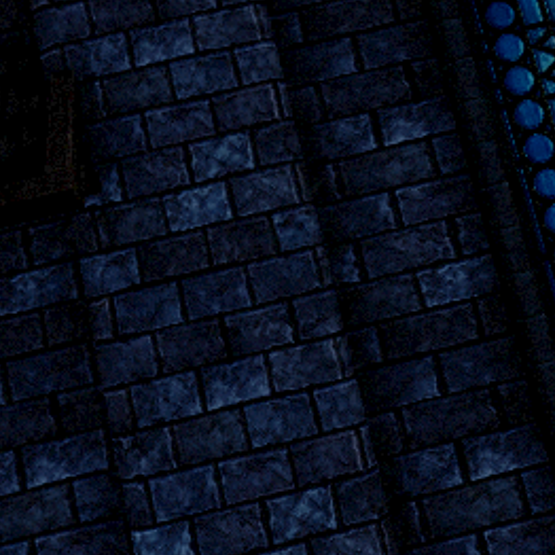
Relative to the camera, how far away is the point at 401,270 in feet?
10.2

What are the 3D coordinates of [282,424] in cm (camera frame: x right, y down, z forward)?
(3, 57, 293)

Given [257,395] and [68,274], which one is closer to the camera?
[257,395]

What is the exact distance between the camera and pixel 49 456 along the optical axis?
318 centimetres

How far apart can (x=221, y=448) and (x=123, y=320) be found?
0.65m

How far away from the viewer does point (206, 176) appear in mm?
2894

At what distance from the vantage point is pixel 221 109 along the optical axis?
288 centimetres

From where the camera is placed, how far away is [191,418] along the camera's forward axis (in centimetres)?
294

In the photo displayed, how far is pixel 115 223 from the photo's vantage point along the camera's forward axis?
291 cm

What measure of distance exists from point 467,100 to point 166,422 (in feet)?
6.21

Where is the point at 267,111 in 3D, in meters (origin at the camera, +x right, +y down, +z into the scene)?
(-0.04, -0.73, 2.87)

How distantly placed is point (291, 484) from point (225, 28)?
1933 mm

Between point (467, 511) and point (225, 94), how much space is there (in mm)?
2084

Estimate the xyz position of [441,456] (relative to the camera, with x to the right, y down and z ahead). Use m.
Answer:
(0.72, 0.75, 3.13)

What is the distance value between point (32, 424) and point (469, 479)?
6.30 feet

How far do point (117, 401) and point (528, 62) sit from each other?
2.39m

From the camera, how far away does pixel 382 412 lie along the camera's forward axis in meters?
3.13

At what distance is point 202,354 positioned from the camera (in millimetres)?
2926

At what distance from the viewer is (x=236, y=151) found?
9.46ft
